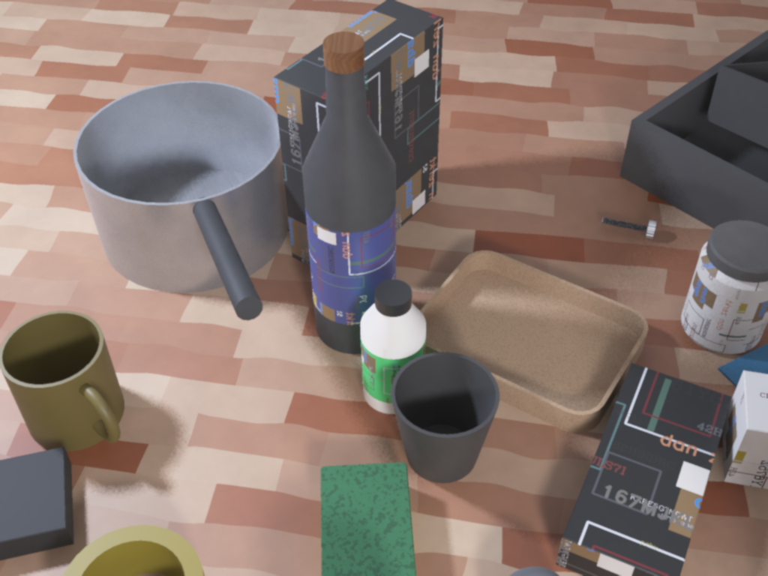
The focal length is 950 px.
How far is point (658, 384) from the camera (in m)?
0.796
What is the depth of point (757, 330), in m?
0.848
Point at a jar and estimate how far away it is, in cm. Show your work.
Position in the image: (730, 289)
Edge pixels: (714, 351), (754, 222)
Span in the image = sqrt((754 - 714)^2 + (351 - 222)^2) = 135 px
Physical span ≈ 12.1 cm
Distance = focal length * physical span / span in the image = 950 * 12.1 / 135 = 85.1 cm
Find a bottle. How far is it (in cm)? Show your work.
Position in the image: (348, 201)
Edge pixels: (304, 192), (395, 192)
Span in the image = 395 - 304 = 91 px
Physical span ≈ 7.4 cm
Distance = focal length * physical span / span in the image = 950 * 7.4 / 91 = 77.3 cm
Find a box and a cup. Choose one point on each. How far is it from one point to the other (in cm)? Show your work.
Box: pixel (646, 479), depth ≈ 73.0 cm
Cup: pixel (444, 409), depth ≈ 80.2 cm
Difference across the image ≈ 15.7 cm
Depth difference = 80.2 - 73.0 = 7.2 cm
Total distance = sqrt(difference across the image^2 + depth difference^2) = sqrt(15.7^2 + 7.2^2) = 17.3 cm
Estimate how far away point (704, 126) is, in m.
1.115
